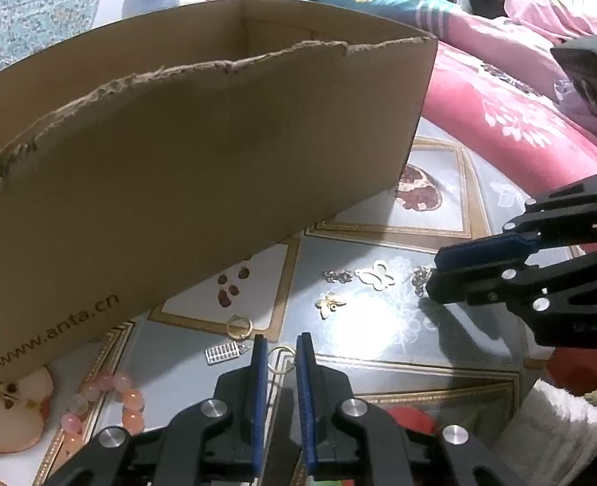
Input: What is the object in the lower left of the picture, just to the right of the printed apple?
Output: It is a bracelet of pink and orange beads.
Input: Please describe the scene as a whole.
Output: An open cardboard box with a torn upper edge stands on a surface covered with a fruit-patterned cloth, and several small metal charms and a beaded bracelet lie near it. Black gripper jaws reach in from the bottom, and another black gripper is visible on the right. Pink and patterned fabrics can be seen in the background.
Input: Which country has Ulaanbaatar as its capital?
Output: Mongolia
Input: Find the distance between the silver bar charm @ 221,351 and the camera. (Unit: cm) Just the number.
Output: 13.9
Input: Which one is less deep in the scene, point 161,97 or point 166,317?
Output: point 161,97
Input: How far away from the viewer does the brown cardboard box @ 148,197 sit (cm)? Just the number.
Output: 11.0
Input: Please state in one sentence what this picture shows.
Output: The picture shows black gripper jaws above a table with a patterned covering, on which small pieces of jewellery lie beside an open cardboard box.
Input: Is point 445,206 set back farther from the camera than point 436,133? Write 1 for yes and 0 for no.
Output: 0
